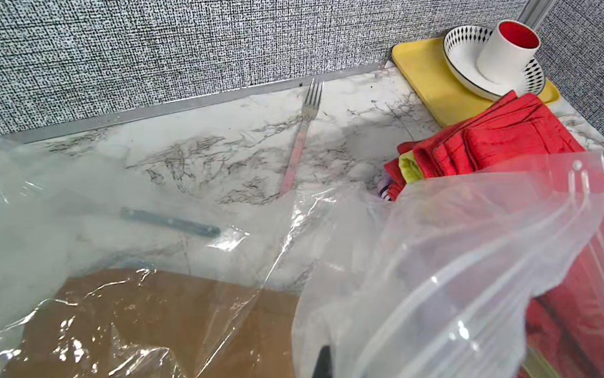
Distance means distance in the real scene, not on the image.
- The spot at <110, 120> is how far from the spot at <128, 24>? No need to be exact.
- 13 centimetres.
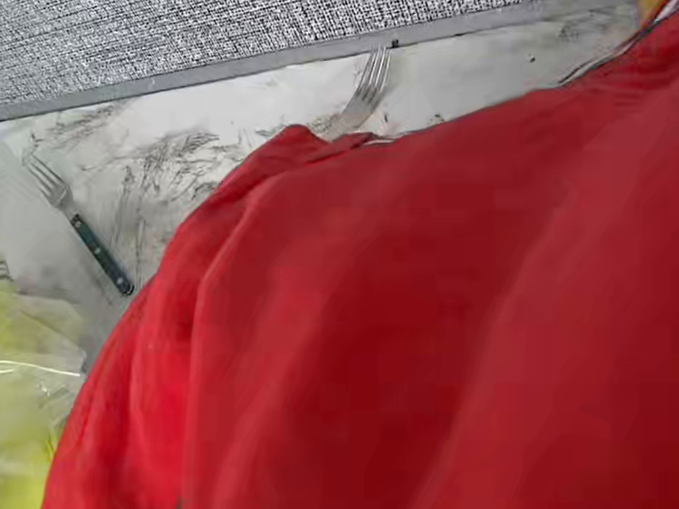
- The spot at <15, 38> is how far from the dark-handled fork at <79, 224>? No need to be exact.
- 22 centimetres.
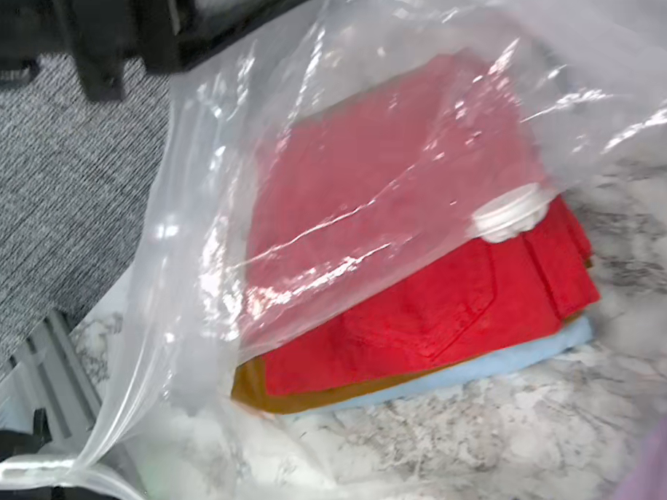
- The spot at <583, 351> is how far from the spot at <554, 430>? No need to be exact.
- 6 centimetres.
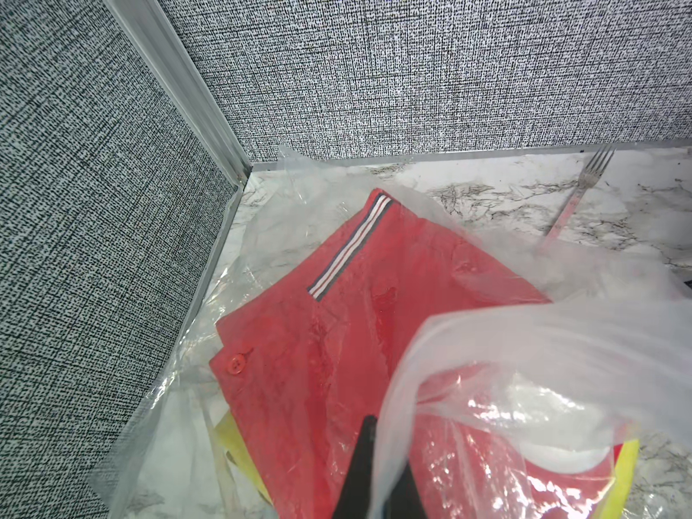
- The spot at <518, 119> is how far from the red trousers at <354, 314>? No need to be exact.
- 42 centimetres.
